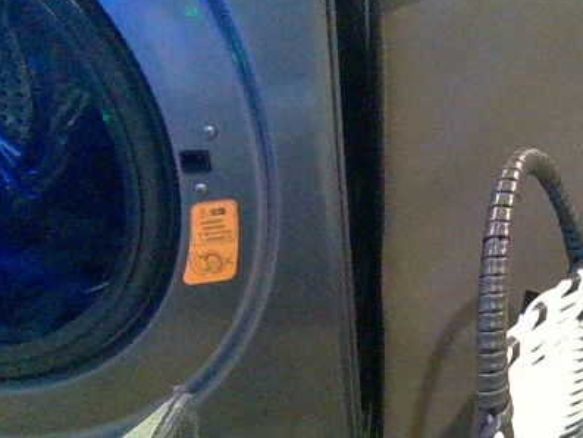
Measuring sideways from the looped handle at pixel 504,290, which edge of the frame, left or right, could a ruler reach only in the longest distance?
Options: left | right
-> left
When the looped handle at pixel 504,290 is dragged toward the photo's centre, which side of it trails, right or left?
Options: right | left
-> right
